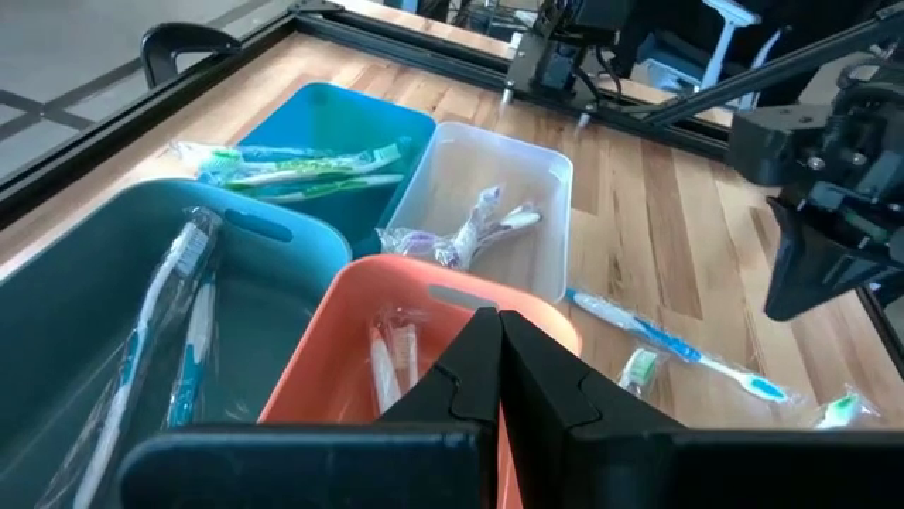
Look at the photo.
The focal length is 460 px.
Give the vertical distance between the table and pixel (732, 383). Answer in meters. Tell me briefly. Measured up from the table, pixel (732, 383) is at 0.000 m.
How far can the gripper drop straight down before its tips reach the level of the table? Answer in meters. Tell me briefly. The tool tip's height over the table is 0.193 m.
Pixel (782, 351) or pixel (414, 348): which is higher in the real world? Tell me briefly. Of pixel (782, 351) and pixel (414, 348), pixel (414, 348) is higher.
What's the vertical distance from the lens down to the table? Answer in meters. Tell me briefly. The lens's height over the table is 0.282 m.
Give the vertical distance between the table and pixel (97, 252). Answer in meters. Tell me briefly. Pixel (97, 252) is 0.061 m above the table.
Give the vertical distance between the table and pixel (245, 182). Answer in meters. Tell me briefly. Measured up from the table, pixel (245, 182) is at 0.066 m.
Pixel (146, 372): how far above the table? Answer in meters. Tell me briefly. Measured up from the table, pixel (146, 372) is at 0.025 m.
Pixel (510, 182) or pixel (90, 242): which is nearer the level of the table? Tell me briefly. Of pixel (510, 182) and pixel (90, 242), pixel (510, 182) is lower.
